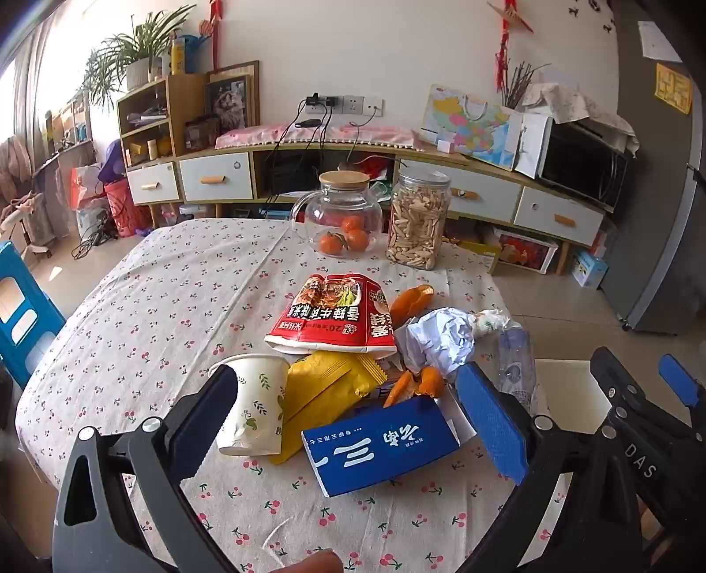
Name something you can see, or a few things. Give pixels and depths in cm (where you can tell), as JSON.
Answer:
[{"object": "blue carton", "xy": [380, 445], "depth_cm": 16.9}, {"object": "paper cup", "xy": [256, 406], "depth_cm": 18.9}, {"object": "red snack bag", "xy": [336, 315], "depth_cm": 25.4}, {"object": "cherry-print tablecloth", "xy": [155, 309], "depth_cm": 33.6}, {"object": "blue stool", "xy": [22, 309]}, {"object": "yellow wrapper", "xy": [327, 388], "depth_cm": 22.6}]

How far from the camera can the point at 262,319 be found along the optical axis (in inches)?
13.40

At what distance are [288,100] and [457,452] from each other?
4.340 feet

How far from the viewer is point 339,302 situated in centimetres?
26.7

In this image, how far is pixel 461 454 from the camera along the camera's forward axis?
0.675 feet

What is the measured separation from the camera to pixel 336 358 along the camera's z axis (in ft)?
0.790

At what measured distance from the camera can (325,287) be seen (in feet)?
0.921

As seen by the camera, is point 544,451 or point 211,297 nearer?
point 544,451

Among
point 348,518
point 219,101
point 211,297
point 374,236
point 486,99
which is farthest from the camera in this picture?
point 219,101

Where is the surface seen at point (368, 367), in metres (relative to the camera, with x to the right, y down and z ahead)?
(0.018, 0.068, 0.238)

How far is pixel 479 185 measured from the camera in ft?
2.777

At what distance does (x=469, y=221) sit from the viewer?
1150 millimetres

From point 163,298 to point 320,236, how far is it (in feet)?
0.914

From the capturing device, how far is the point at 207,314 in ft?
1.097

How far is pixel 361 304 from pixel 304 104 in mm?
1089

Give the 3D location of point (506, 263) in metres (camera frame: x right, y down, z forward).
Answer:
(0.708, -0.124, 1.060)

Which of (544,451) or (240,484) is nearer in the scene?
(544,451)

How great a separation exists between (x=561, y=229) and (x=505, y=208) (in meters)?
0.301
